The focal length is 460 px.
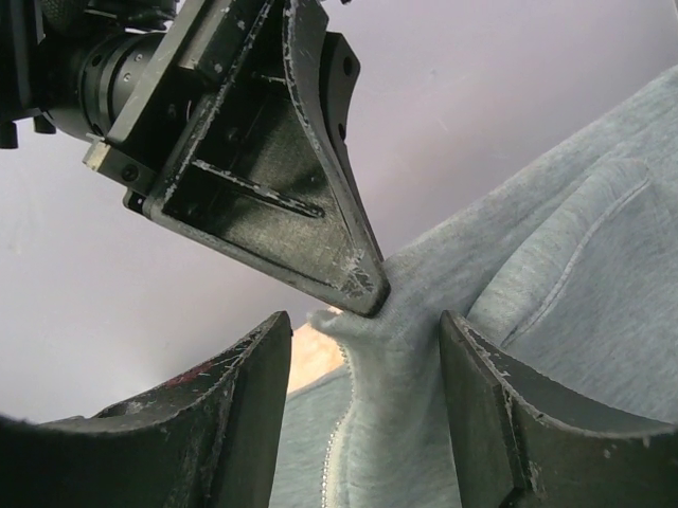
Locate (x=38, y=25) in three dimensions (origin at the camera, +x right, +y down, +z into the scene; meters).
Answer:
(-0.131, -0.100, 0.211)

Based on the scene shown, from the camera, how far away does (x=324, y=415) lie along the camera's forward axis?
1.120 ft

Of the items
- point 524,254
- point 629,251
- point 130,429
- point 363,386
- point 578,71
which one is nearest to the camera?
point 130,429

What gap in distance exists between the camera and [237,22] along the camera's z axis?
6.33 inches

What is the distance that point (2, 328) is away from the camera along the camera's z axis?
568 mm

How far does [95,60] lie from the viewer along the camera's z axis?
20.1 cm

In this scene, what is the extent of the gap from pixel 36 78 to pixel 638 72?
49.6cm

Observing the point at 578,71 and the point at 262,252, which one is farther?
the point at 578,71

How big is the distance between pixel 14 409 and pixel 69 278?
24.5cm

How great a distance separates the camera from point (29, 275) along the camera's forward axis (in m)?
0.530

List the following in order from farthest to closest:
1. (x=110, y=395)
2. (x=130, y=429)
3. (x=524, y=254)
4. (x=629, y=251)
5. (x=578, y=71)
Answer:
(x=110, y=395)
(x=578, y=71)
(x=629, y=251)
(x=524, y=254)
(x=130, y=429)

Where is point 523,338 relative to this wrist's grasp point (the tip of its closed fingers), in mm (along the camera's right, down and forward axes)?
(55, 8, 5)

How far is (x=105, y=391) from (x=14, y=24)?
1.769 feet

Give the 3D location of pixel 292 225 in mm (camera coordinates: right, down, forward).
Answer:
(-15, -9, 152)

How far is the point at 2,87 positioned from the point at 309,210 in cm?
14.8

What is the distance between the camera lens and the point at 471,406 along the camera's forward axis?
99mm

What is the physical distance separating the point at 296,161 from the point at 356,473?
106mm

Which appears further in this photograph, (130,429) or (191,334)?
(191,334)

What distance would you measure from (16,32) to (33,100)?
0.027 metres

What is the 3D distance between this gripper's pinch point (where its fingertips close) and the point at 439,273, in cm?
3.0

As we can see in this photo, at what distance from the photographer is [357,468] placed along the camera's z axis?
0.487 feet

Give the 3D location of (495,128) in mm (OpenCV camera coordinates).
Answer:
(161, -129, 458)

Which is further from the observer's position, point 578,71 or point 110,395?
point 110,395

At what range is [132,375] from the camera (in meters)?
0.615

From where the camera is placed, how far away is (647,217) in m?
0.203

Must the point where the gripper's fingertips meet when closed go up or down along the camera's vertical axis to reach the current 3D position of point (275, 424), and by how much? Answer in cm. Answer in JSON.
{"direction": "down", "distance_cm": 2.4}

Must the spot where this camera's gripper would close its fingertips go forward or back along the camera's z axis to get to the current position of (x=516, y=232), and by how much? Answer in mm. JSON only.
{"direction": "forward", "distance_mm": 26}
